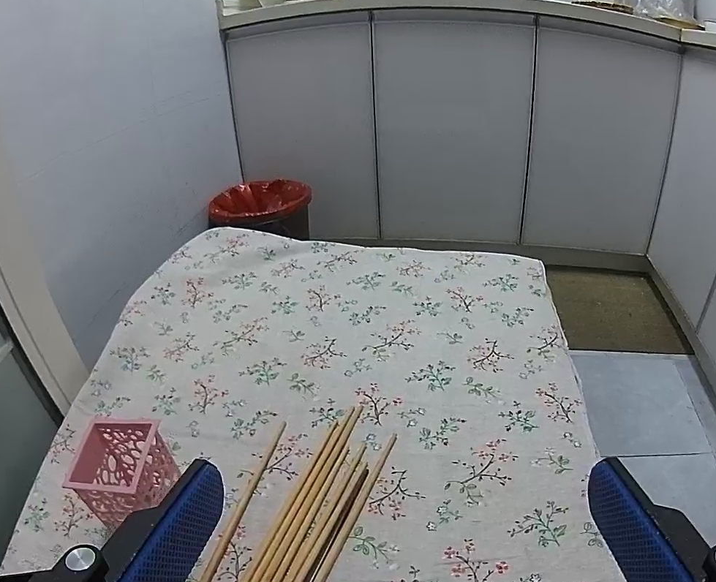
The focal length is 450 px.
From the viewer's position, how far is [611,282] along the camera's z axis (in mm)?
1166

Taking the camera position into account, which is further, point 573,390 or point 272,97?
point 272,97

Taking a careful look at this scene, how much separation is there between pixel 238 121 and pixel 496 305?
92.7cm

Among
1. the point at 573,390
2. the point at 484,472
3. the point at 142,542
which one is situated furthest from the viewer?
the point at 573,390

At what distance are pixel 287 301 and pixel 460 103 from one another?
0.716 meters

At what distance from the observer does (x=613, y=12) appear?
800mm

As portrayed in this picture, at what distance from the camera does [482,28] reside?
92.1cm

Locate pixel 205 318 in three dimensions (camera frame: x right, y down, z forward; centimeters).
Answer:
(-21.7, 3.5, 61.6)

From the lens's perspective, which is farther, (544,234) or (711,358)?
(544,234)

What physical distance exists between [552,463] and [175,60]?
103.1 centimetres

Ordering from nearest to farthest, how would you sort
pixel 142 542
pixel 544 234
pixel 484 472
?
1. pixel 142 542
2. pixel 484 472
3. pixel 544 234

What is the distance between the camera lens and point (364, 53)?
3.311 ft

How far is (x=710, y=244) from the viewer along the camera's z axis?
2.529 ft

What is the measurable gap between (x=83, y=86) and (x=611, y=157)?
119.5 cm

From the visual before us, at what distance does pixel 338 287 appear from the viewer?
0.652 metres

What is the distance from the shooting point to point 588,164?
104.0 cm

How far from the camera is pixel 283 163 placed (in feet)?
3.982

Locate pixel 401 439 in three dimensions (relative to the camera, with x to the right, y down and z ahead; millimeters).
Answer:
(42, 145, 422)

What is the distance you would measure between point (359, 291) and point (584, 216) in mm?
809

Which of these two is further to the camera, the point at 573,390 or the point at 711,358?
the point at 711,358

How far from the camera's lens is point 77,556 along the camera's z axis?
6.3 centimetres

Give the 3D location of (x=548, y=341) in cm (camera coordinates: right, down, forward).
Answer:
(23.4, 5.9, 51.8)

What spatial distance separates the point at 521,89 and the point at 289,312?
807 millimetres
